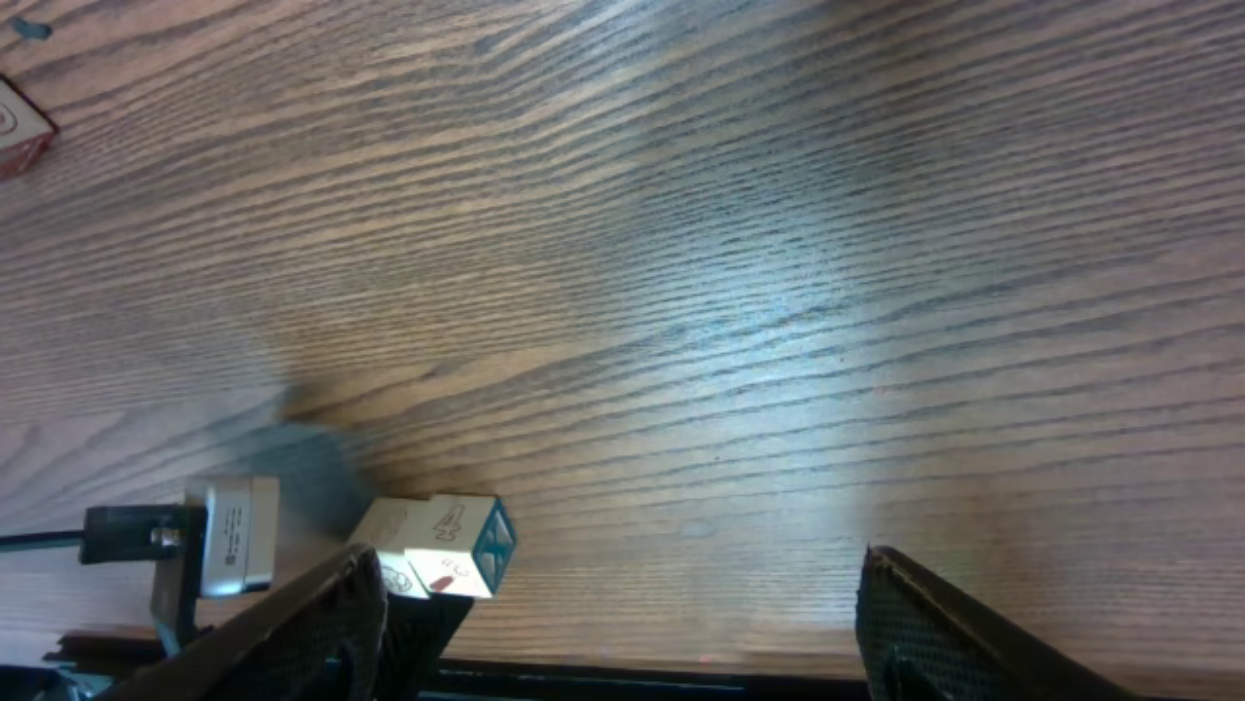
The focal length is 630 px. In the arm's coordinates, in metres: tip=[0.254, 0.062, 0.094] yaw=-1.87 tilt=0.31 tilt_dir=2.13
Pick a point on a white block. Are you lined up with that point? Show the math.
White block: pixel (391, 522)
Where the gripper would land: (695, 249)
Gap right in the image ≈ -0.115 m
Gap up in the image ≈ -0.135 m
Image right, in the arm's axes = (cos(yaw), sin(yaw)) = (cos(-1.87), sin(-1.87)) = (-0.295, -0.956)
Image up, in the arm's axes = (-sin(yaw), cos(yaw)) = (0.956, -0.295)
Move = gap right * image right + gap up * image up = -0.115 * (-0.295, -0.956) + (-0.135) * (0.956, -0.295) = (-0.095, 0.150) m
New position = tip + move = (0.254, 0.062) + (-0.095, 0.150) = (0.159, 0.212) m
Length of the move = sqrt((-0.095)^2 + 0.150^2) = 0.178 m
Lined up (within 0.02 m)? 0.178 >= 0.02, so no
